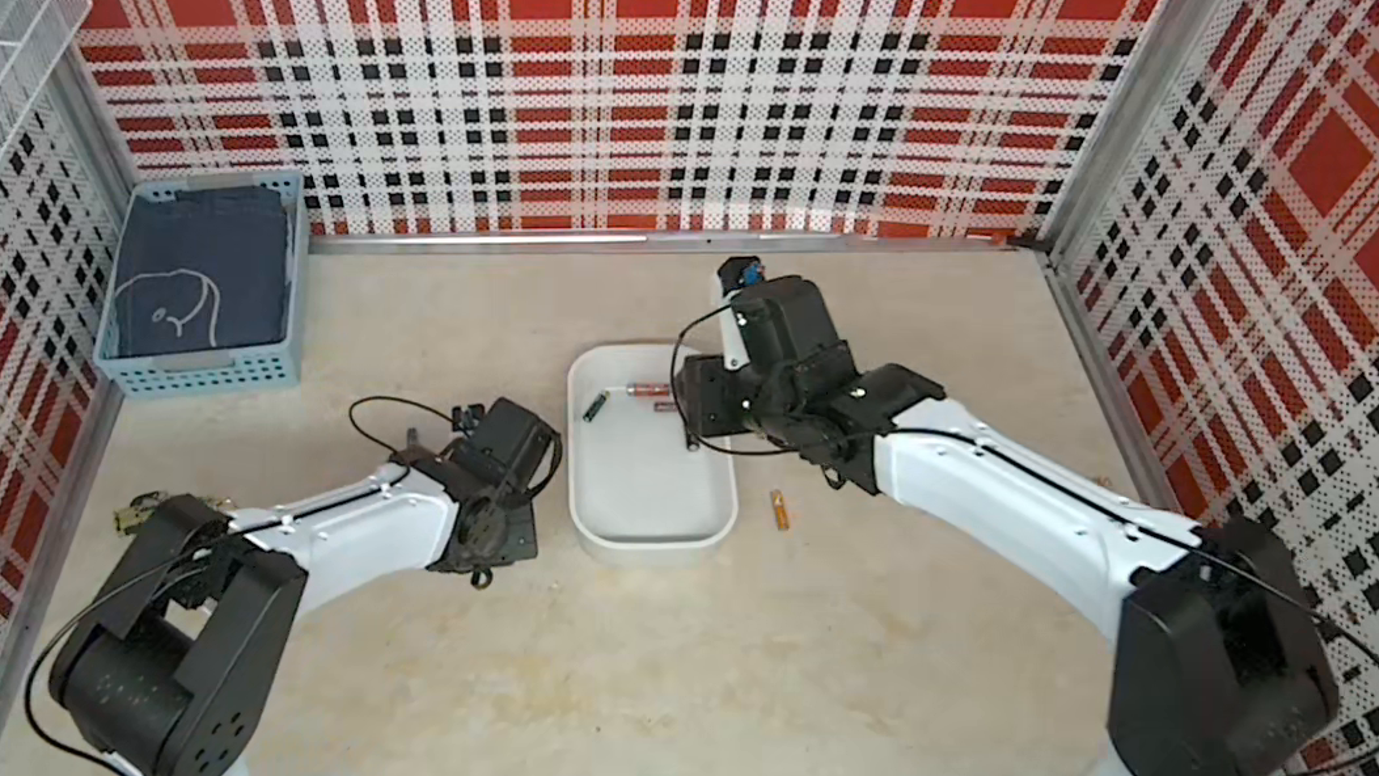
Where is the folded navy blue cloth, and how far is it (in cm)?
(201, 269), 109.8 cm
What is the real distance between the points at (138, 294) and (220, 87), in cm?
25.5
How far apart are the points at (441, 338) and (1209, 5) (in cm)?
89.1
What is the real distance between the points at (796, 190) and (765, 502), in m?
0.458
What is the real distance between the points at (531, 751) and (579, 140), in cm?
69.4
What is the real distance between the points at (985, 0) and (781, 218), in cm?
36.1
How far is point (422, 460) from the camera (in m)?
0.707
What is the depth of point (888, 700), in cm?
87.5
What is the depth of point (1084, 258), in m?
1.237
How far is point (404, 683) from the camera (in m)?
0.883
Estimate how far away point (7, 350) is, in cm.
97.5
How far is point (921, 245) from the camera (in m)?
1.279
